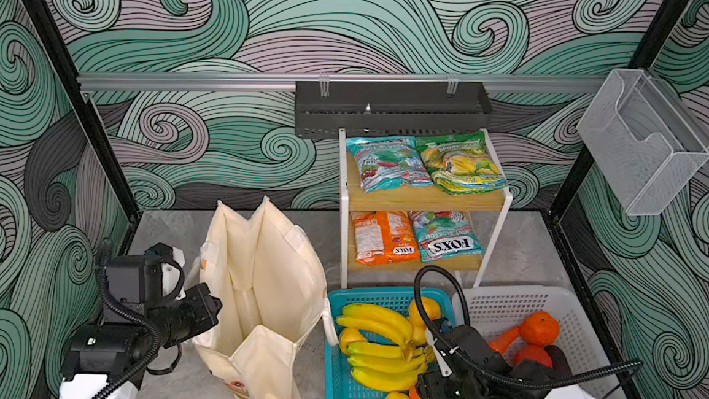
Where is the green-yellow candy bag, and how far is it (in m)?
(459, 165), 0.793 m
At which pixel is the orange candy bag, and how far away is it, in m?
(380, 237), 0.934 m
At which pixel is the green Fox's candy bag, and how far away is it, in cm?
(441, 232), 93.0 cm
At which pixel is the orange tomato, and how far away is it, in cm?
(539, 329), 93.3 cm
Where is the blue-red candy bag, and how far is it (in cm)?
(381, 163), 79.2 cm
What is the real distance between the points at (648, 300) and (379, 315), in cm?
57.0
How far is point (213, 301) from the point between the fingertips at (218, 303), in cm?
2.0
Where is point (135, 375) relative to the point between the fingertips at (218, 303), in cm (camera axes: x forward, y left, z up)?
-28.4, 1.8, -3.9
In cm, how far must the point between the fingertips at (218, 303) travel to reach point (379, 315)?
35.7
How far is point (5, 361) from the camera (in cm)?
79.1
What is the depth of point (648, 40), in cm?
89.5
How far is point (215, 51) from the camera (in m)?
0.936
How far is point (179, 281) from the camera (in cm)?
61.4
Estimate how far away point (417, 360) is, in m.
0.900
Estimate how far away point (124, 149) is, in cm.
112.4
